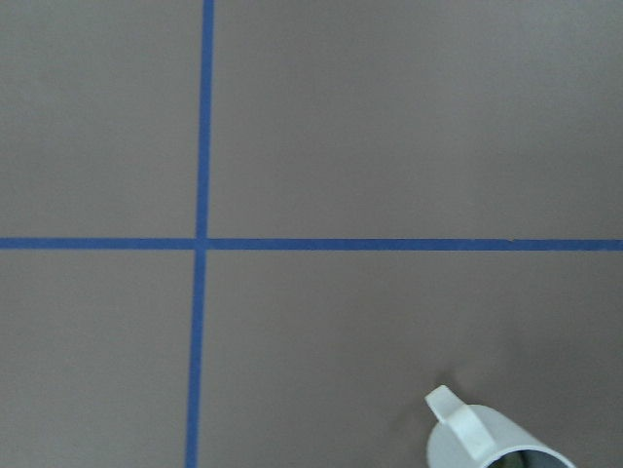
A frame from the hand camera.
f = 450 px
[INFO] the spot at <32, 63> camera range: 35.4 cm.
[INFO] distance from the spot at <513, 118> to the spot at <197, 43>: 26.5 cm.
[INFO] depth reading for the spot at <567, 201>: 37.4 cm.
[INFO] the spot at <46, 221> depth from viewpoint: 35.0 cm.
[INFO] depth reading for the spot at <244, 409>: 35.3 cm.
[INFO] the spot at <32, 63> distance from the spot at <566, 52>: 43.4 cm.
